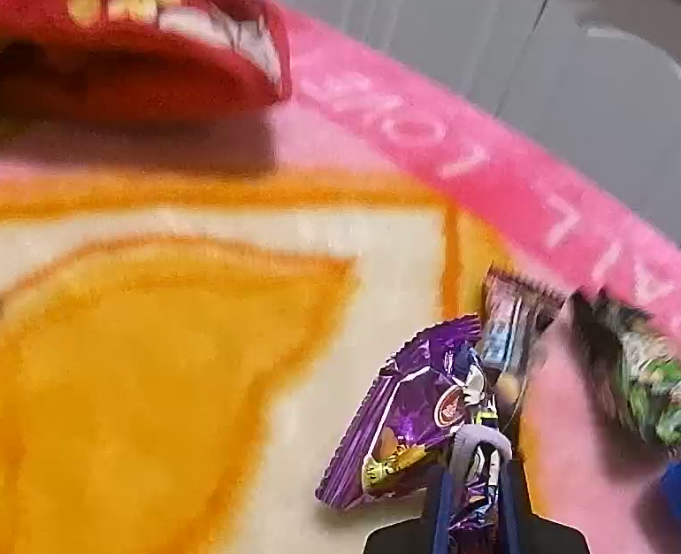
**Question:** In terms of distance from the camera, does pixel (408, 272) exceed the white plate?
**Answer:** White plate not visible.

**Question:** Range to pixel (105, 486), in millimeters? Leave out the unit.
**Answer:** 131

